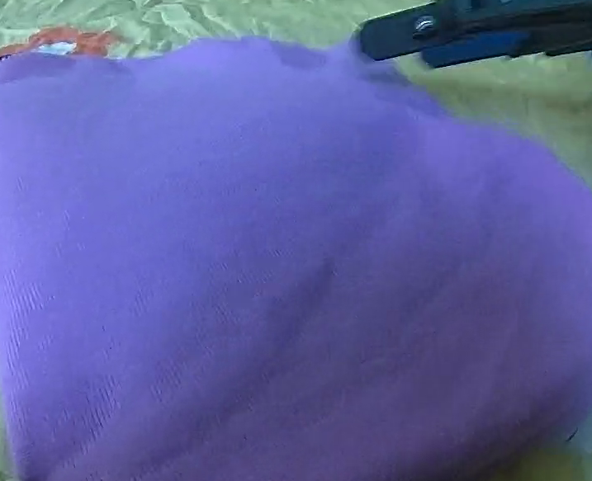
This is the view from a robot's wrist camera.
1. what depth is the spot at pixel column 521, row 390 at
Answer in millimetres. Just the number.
140
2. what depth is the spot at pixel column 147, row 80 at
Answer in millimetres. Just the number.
285
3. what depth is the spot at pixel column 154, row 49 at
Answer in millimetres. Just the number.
405
